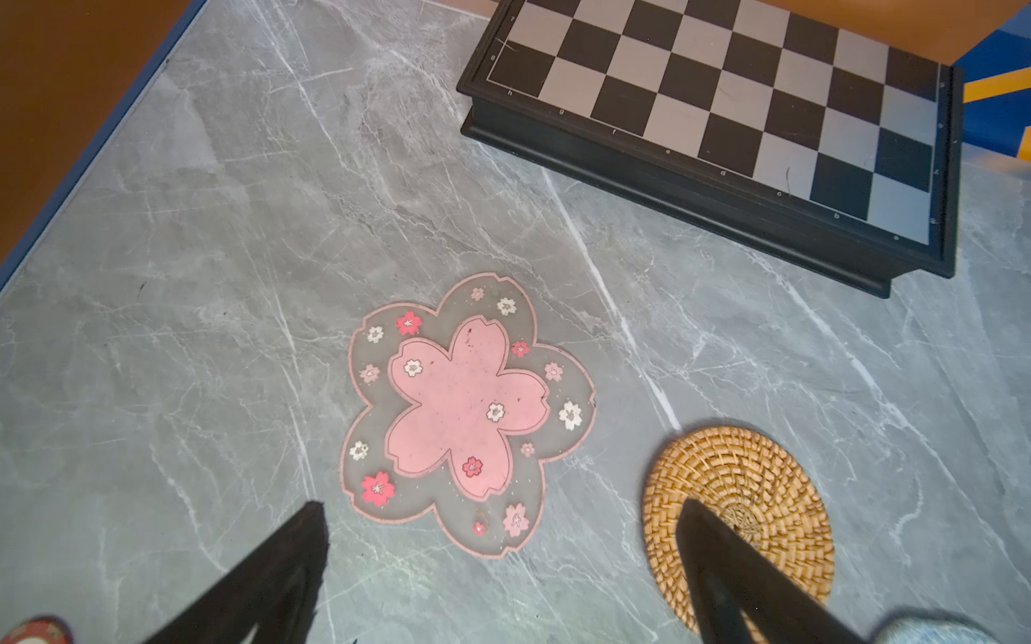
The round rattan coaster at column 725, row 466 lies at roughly 0.210 m from the camera.
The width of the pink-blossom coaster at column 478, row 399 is 0.146 m.
